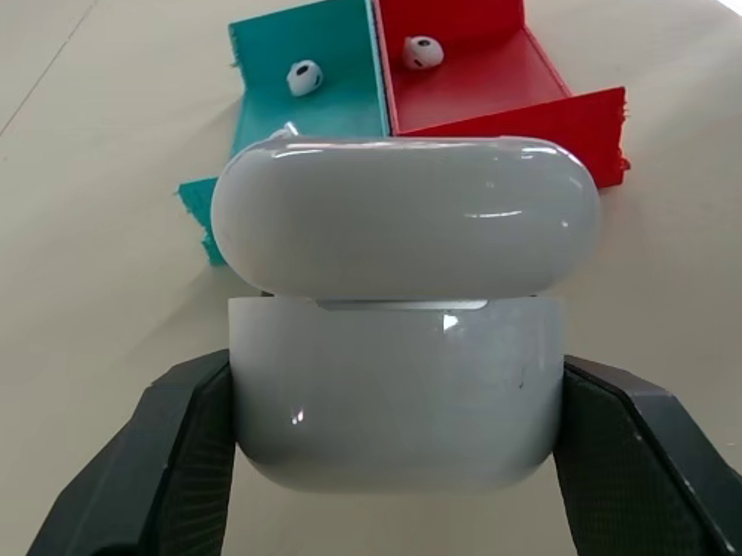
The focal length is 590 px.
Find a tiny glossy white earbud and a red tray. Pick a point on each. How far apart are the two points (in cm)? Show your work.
Tiny glossy white earbud: at (421, 50), depth ≈ 28.0 cm
Red tray: at (489, 39), depth ≈ 29.1 cm
Difference across the image ≈ 3.7 cm
Depth difference = 29.1 - 28.0 = 1.1 cm
Straight-line distance = sqrt(difference across the image^2 + depth difference^2) = sqrt(3.7^2 + 1.1^2) = 3.9 cm
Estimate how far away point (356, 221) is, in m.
0.076
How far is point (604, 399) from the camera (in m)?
0.077
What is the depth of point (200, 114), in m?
0.312
